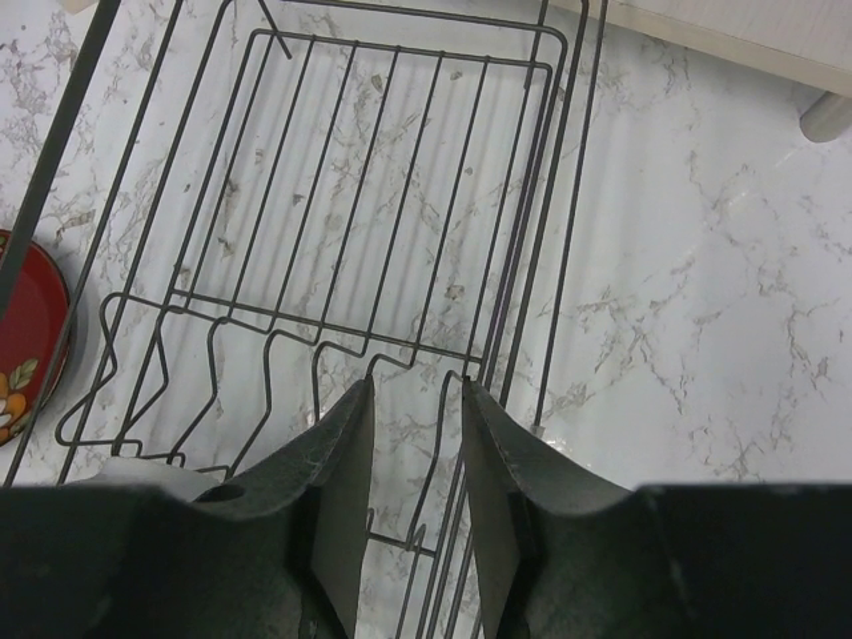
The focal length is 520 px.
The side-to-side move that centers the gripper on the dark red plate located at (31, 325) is 27 centimeters left.
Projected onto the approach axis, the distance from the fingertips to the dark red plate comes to 15 centimeters.
